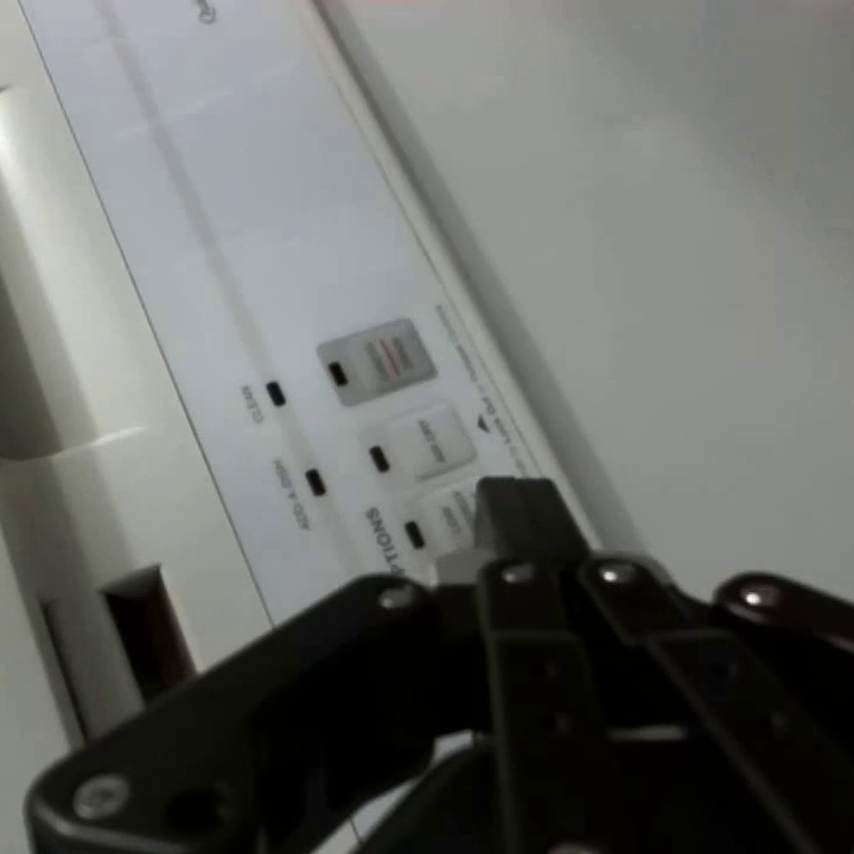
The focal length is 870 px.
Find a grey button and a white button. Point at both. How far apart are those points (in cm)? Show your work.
Grey button: at (376, 361), depth ≈ 19.9 cm
White button: at (432, 440), depth ≈ 19.4 cm
Difference across the image ≈ 2.2 cm
Depth difference = 19.9 − 19.4 = 0.5 cm
Total distance = √(difference across the image² + depth difference²) = √(2.2² + 0.5²) = 2.3 cm
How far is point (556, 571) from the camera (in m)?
0.13
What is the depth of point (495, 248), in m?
0.24
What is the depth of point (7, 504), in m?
0.16
